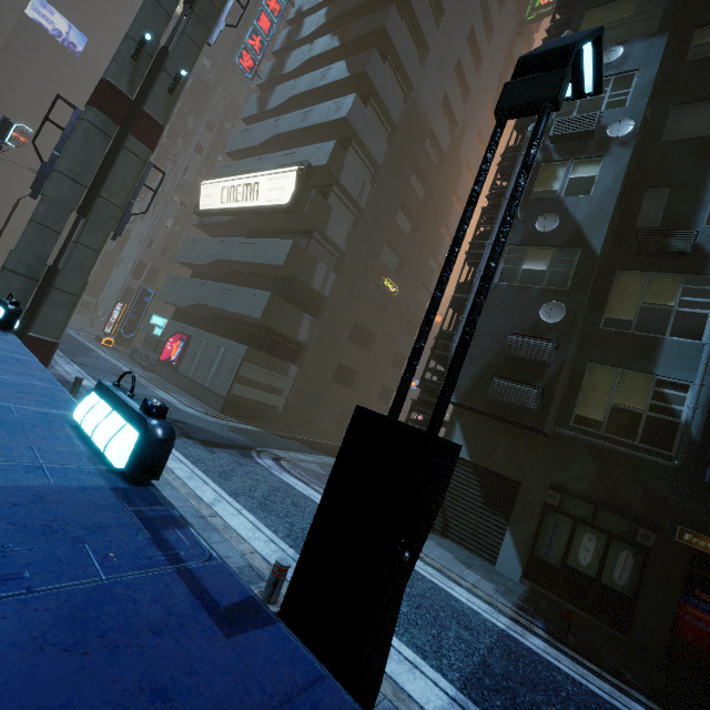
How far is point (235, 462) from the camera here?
1074 centimetres

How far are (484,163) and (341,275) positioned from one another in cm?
1929

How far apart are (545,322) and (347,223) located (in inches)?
566

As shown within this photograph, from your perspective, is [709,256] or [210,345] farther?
[210,345]

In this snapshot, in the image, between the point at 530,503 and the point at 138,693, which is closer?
the point at 138,693

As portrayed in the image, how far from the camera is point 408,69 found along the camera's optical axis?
874 inches

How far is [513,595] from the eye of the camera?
28.2ft

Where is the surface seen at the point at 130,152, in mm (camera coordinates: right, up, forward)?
(-8251, 7436, 13039)

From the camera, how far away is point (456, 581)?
27.0 ft

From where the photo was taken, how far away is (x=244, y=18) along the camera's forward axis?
41469 millimetres

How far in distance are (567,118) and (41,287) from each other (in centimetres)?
1792

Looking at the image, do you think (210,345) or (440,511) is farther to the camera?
(210,345)

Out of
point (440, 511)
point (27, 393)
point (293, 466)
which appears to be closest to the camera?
point (27, 393)

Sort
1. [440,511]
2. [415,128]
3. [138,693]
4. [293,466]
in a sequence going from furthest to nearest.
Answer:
1. [415,128]
2. [293,466]
3. [440,511]
4. [138,693]

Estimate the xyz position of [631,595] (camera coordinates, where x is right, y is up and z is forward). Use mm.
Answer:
(6725, -5835, 8625)

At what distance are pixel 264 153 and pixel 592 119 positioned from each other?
2052cm

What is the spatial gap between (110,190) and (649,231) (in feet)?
57.9

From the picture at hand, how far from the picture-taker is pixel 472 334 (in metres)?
2.40

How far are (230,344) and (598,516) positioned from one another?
1661 cm

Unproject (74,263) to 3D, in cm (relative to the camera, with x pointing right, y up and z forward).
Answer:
(-991, 324, 1256)

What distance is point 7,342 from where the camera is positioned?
17.1 feet

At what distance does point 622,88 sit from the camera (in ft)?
35.8

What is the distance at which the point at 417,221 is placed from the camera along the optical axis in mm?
26672
